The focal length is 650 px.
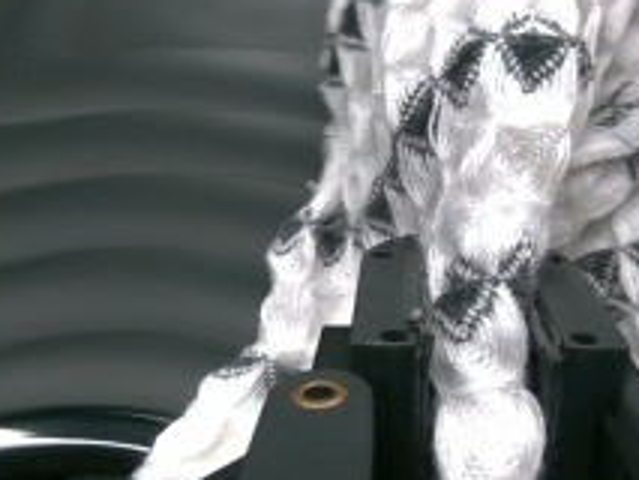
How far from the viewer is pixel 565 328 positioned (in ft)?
0.253

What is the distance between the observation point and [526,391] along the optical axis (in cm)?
7.8

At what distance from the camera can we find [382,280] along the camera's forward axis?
9.2 cm

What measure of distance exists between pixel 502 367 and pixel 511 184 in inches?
0.91

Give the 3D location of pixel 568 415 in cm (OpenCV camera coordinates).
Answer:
(3.0, 2.1, 7.5)

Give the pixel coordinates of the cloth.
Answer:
(523, 106)

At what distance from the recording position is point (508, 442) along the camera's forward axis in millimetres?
74

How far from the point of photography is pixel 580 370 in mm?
73

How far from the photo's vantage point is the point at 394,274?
93mm

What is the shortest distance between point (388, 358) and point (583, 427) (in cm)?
2.5

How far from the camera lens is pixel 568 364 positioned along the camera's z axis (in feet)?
0.241

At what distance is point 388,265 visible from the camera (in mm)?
96

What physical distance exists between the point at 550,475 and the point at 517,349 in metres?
0.016

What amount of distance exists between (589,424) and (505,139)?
37mm

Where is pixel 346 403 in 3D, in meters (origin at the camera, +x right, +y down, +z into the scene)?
(0.003, 0.018, 0.070)
